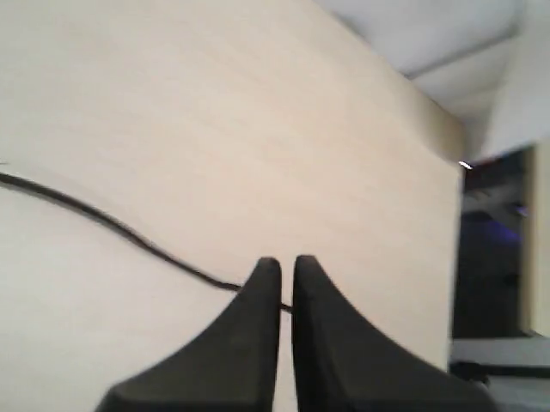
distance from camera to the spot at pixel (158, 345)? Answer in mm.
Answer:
The camera is 376 mm from the spot at pixel (158, 345).
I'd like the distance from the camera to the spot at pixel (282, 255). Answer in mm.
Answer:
I'd say 478 mm.
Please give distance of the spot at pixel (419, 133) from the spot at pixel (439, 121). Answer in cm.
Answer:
Somewhere around 7 cm.
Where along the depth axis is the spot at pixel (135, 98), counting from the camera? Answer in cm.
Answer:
Its depth is about 42 cm.
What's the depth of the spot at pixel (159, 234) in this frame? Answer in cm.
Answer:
Approximately 40 cm.
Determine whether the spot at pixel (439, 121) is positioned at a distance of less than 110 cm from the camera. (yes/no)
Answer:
Yes.
